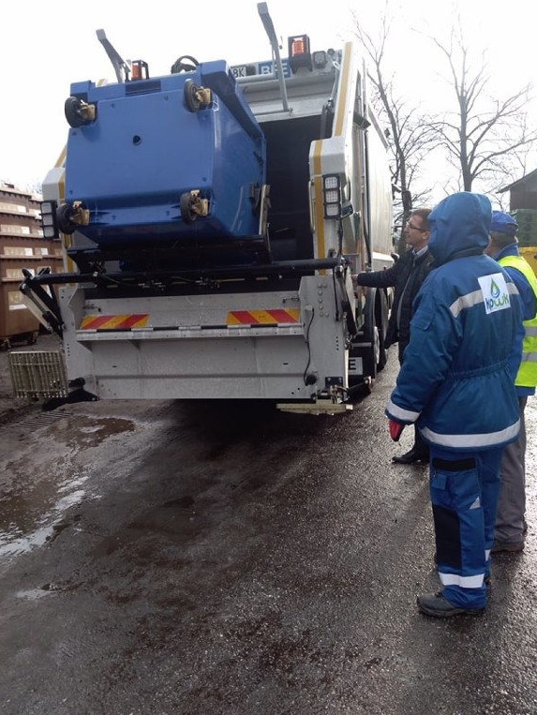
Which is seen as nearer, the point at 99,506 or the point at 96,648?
the point at 96,648

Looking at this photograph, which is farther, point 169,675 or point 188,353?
point 188,353

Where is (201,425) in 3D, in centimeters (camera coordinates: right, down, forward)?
(-65, 67, 550)

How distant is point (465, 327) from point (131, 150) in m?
2.29

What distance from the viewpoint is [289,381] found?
4.02 meters

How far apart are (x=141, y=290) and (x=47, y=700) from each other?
8.86 feet

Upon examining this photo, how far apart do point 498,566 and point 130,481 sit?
8.42ft

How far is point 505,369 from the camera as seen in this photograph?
2.47m

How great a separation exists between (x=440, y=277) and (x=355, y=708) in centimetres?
167

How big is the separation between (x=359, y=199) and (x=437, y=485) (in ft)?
10.1

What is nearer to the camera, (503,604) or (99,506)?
(503,604)

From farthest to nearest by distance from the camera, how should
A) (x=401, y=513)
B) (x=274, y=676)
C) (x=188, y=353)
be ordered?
1. (x=188, y=353)
2. (x=401, y=513)
3. (x=274, y=676)

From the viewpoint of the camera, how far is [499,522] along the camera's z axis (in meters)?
2.99

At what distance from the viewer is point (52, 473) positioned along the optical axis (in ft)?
14.7

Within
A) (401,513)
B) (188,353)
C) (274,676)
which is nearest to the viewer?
(274,676)

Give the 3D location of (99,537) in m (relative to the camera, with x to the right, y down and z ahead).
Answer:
(-1.01, 1.08, 3.39)

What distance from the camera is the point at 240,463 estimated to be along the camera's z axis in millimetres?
4468

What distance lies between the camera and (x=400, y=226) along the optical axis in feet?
40.6

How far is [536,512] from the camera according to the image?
3.37 m

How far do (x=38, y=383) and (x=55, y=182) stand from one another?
158 cm

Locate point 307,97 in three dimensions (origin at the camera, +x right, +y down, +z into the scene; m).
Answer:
(0.35, -2.29, 4.90)

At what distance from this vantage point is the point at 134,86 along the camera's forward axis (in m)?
3.55

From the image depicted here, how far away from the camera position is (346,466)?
431 centimetres
